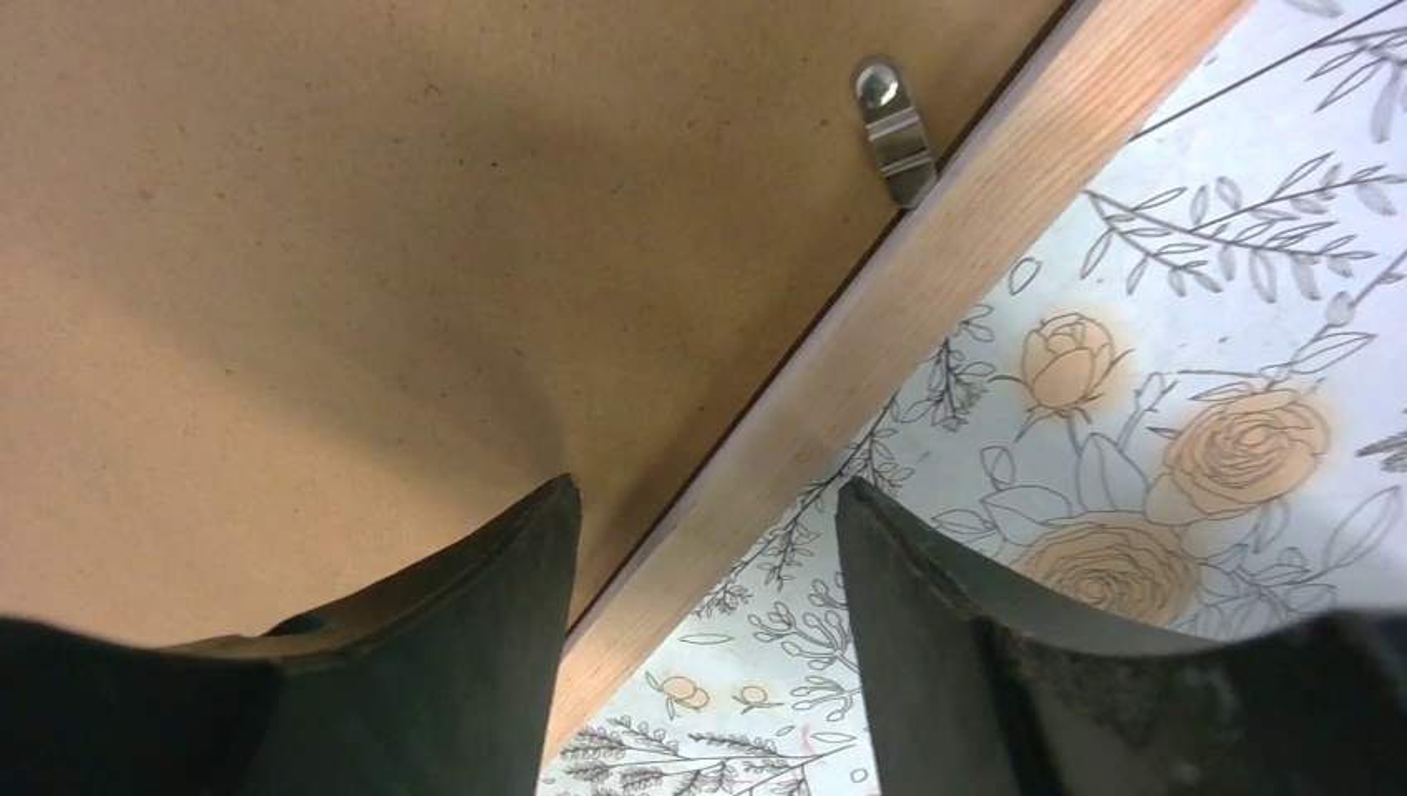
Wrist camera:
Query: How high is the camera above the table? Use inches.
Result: 4.8 in
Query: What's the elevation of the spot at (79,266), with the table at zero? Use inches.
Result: 0.0 in
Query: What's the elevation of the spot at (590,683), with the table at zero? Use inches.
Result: 0.6 in
